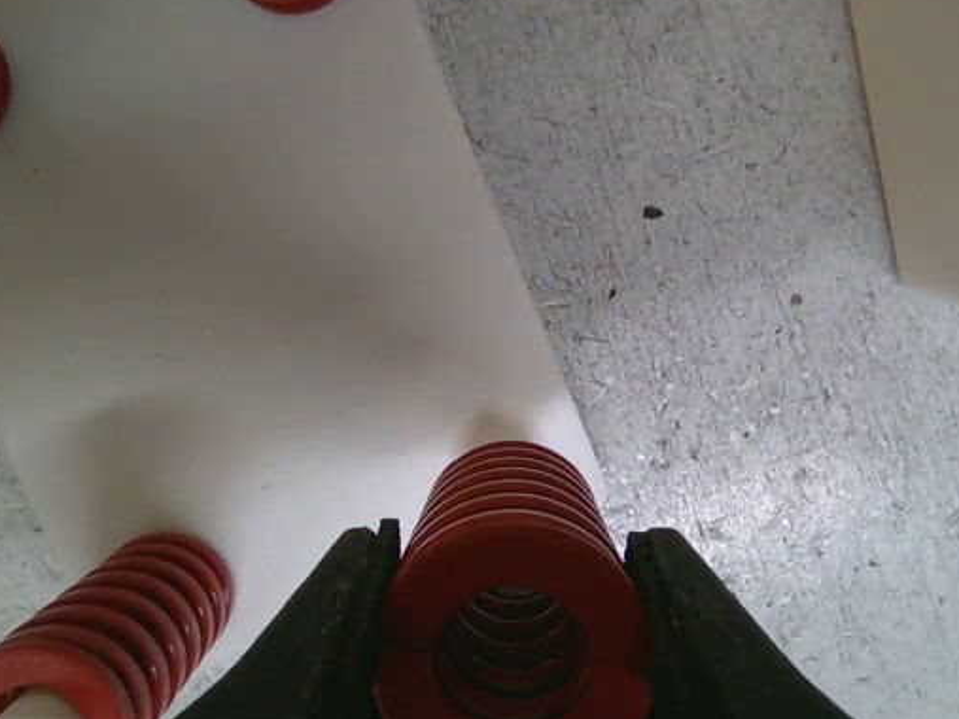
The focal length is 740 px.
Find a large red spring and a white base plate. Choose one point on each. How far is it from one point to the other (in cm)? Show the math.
Large red spring: at (513, 655), depth ≈ 9.6 cm
White base plate: at (227, 284), depth ≈ 16.3 cm
Difference in the image plane ≈ 8.1 cm
Depth difference = 16.3 − 9.6 = 6.7 cm
Distance = √(difference in the image plane² + depth difference²) = √(8.1² + 6.7²) = 10.5 cm
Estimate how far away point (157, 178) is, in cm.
16.0
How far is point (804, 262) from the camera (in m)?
0.184
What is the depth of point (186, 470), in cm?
16.5
